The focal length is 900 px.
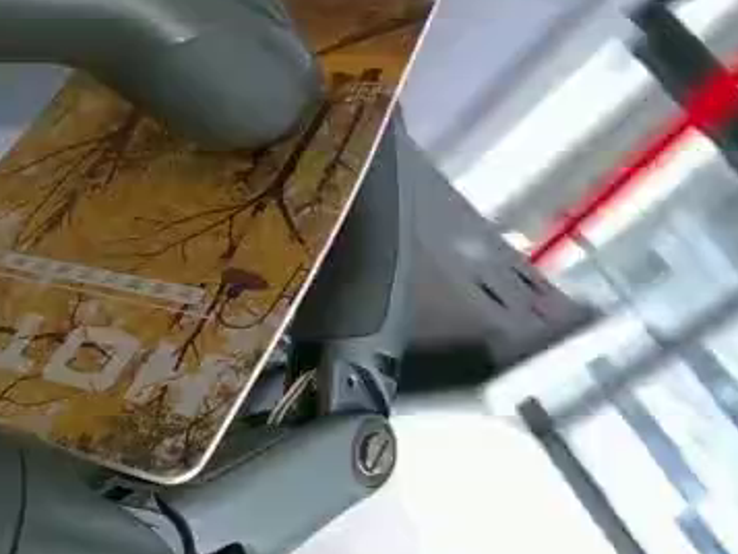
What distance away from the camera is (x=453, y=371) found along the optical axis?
105.2cm

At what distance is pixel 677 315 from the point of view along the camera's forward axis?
3.055 m

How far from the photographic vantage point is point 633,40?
10.117ft

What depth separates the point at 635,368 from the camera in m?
3.145

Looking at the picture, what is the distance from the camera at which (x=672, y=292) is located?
3051 mm

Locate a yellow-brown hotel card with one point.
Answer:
(135, 267)

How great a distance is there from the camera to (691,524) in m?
3.112

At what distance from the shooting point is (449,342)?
1.132 metres
